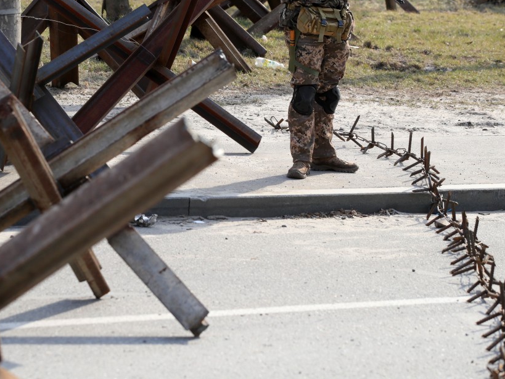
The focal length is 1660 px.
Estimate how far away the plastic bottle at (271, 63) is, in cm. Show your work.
Opposite edges: (254, 61), (285, 66)
Actual size ≈ 39.7 cm
Size in pixels = sqrt((285 - 254)^2 + (66 - 61)^2) = 31 px
Depth = focal length * actual size / size in pixels = 1660 * 39.7 / 31 = 2125.9 cm
